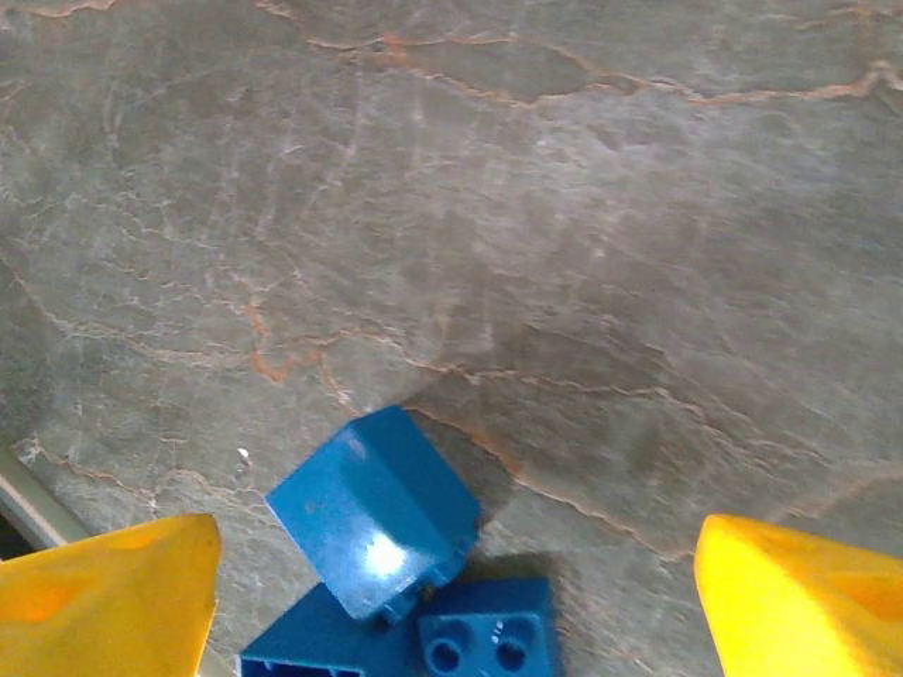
distance from fingertips to the blue lego near (377, 511): 39 mm
lateral correction for the small blue brick near (315, 641): Left
jaw tips to the small blue brick near (315, 641) forward along the gripper's pointing direction: 15 mm
gripper line to the small blue brick near (315, 641), vertical (wrist cam): 48 mm down
